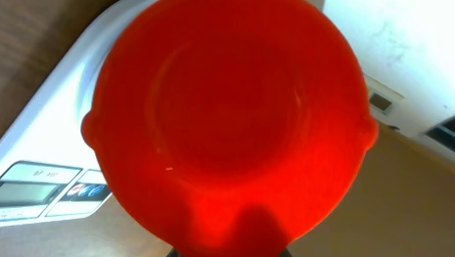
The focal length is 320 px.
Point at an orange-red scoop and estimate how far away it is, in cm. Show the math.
Position in the image: (230, 128)
Endpoints: (149, 230), (311, 6)
Apparent size = √((311 - 149)² + (230 - 6)²) = 276 px
Actual size ≈ 7.0 cm
Distance from the camera = focal length × actual size / apparent size = 320 × 7.0 / 276 = 8.1 cm
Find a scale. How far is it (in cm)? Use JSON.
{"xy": [34, 183], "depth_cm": 22.4}
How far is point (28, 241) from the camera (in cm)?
29.3
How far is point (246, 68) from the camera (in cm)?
8.6
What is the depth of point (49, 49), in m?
0.194
